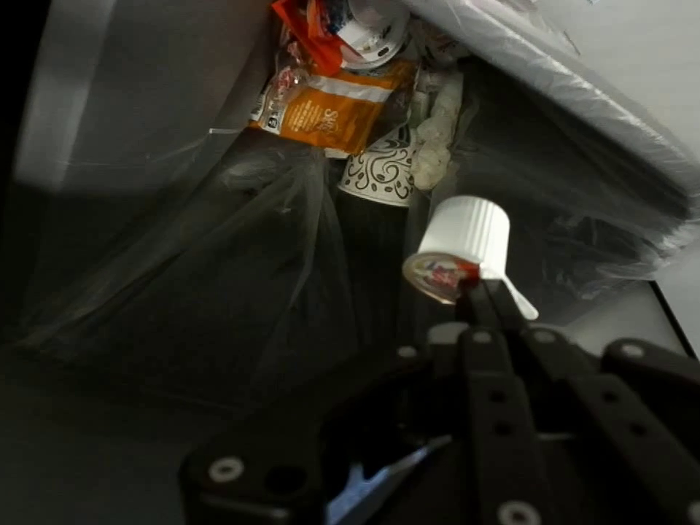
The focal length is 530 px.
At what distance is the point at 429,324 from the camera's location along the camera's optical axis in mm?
494

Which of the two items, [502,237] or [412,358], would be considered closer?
[412,358]

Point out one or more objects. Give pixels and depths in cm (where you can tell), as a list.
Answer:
- see-through liner (685,182)
- patterned paper cup (378,173): 53.3 cm
- orange wrapper (331,116): 47.9 cm

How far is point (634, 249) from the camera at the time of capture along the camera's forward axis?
1.211ft

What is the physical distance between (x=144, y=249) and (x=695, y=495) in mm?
441

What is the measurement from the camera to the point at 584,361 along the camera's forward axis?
11.6cm

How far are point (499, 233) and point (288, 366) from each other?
13.54 inches

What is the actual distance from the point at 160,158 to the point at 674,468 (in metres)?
0.361

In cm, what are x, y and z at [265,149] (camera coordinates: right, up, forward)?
(-8.1, 10.9, 52.0)

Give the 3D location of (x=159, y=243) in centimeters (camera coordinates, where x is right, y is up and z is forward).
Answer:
(-16.0, 1.6, 46.1)

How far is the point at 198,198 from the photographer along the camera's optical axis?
488 mm

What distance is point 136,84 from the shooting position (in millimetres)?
289

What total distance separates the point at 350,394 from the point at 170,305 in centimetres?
38.9

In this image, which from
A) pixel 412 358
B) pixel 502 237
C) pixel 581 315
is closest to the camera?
pixel 412 358

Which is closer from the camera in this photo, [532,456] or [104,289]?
[532,456]

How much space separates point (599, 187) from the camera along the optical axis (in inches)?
15.40

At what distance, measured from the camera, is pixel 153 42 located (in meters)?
0.279

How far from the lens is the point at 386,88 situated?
0.464 meters
